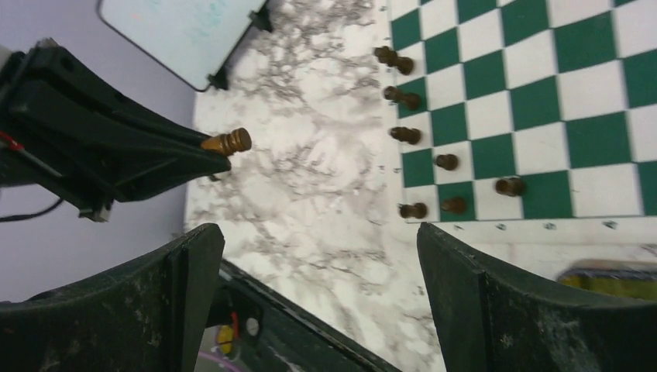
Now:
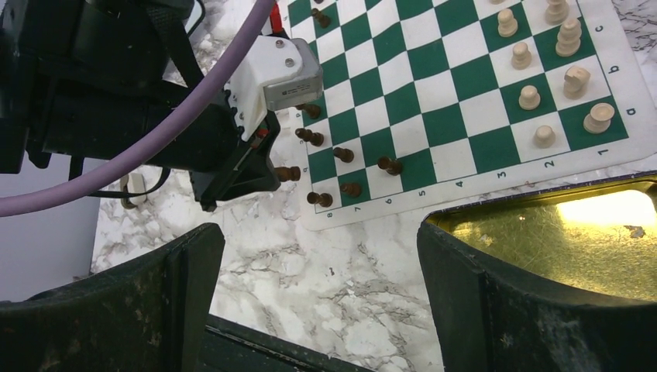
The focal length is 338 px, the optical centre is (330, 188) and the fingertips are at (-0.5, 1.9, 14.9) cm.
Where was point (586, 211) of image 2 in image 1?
out of view
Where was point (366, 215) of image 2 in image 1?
[470, 237]
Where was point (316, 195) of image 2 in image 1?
[408, 202]
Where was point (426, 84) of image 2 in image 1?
[577, 79]
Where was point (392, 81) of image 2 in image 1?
[522, 71]
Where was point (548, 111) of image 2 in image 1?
out of view
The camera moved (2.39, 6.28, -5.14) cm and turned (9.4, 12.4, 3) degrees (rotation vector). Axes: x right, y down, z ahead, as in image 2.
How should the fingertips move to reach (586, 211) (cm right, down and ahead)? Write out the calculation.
Match in image 1: out of view, so can't triangulate
Estimated depth ≈ 26.3 cm
Right of the camera ≈ 20.3 cm
Down from the camera ≈ 1.9 cm
Offset = (right, down, depth) - fingertips = (20.3, 1.9, 26.3) - (-0.5, 1.9, 14.9) = (20.8, 0.0, 11.4) cm
Between the fingers? no
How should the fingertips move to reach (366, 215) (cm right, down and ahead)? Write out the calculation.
Match in image 1: (470, 237)
Lens distortion: small
Corrected for the turn = (470, 237) rotated by (-9.4, -12.4, -3) degrees = (397, 285)
Disparity in y = 285 - 215 = 70 px
Pixels from centre = 285 - 188 = 97 px
Depth = (focal length * move down - pixels from centre * move ahead) / disparity = (338 * 6.28 - 97 * (-5.14)) / 70 = (2122.64 - (-498.58)) / 70 = 2621.22 / 70 = 37.4 cm
Right of the camera = (x - centre x) * depth / focal length = (366 - 330) * 37.4 / 338 = 4.0 cm
Down from the camera = (y - centre y) * depth / focal length = (215 - 188) * 37.4 / 338 = 3.0 cm
Offset = (right, down, depth) - fingertips = (4.0, 3.0, 37.4) - (-0.5, 1.9, 14.9) = (4.5, 1.1, 22.5) cm
Between the fingers? no
